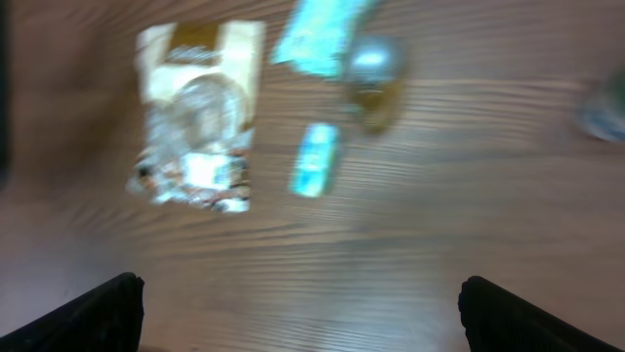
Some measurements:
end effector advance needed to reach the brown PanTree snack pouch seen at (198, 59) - 12.6 in
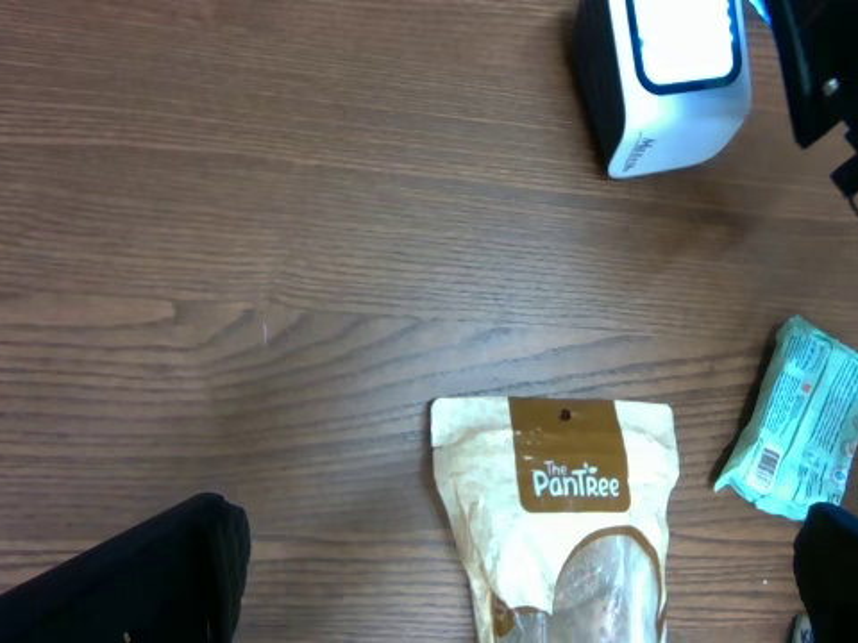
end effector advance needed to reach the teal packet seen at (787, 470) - 8.3 in
